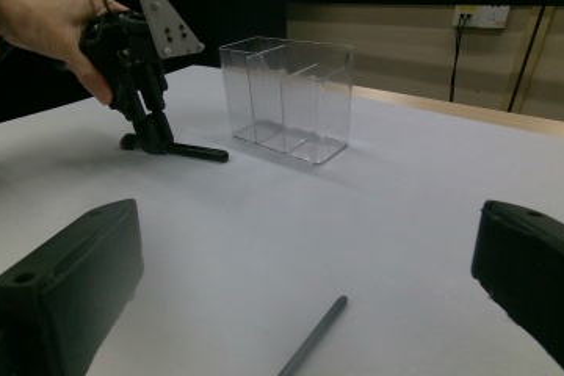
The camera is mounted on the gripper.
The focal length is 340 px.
Compare the box at 285,75 with the thin dark stick at 332,315: which one is closer to the camera?
Answer: The thin dark stick
Is the breadth of the box at 285,75 smaller than 9 cm? Yes or no?
Answer: No
